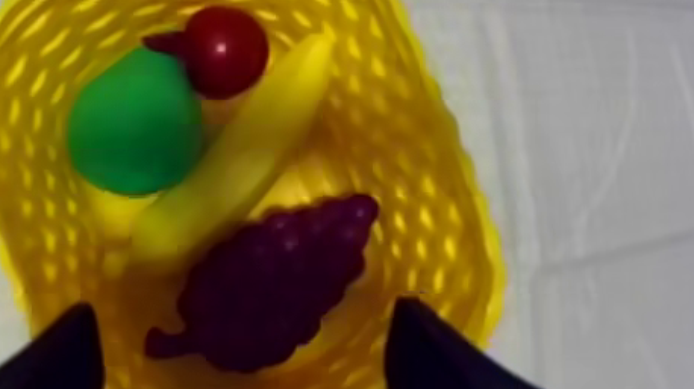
> Would cropping away the left half of the photo leave the yellow toy banana in it?
no
> If only the left half of the picture were blacked out, would the yellow toy banana be mostly blacked out too?
yes
